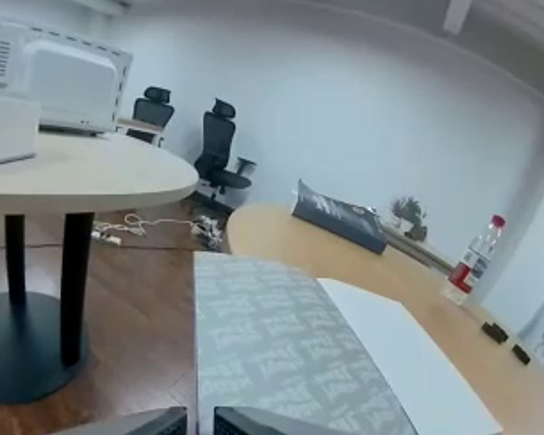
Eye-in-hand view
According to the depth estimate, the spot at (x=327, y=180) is 3.0 m from the camera.
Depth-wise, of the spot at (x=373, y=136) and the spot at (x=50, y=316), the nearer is the spot at (x=50, y=316).
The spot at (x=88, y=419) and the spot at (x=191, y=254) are 1.4 m apart.
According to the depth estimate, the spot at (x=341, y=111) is 2.8 m from the camera.
